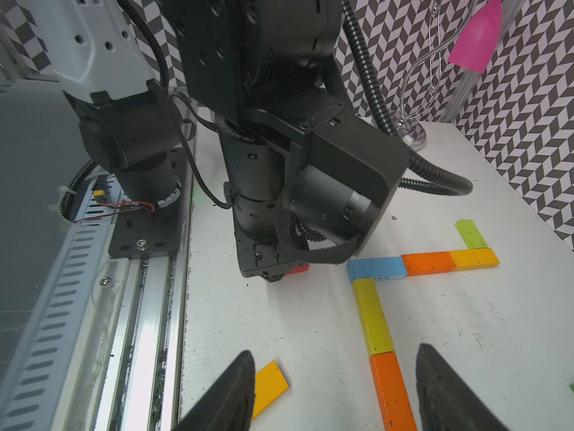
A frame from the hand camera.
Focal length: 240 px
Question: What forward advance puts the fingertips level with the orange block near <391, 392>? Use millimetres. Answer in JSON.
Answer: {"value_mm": 93}

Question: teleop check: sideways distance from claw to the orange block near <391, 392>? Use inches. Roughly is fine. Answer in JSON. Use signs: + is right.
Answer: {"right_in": 3}

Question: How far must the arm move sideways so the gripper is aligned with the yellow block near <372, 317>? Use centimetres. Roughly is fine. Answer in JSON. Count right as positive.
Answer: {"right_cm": 6}

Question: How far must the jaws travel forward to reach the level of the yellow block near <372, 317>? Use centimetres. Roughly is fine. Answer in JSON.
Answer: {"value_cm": 16}

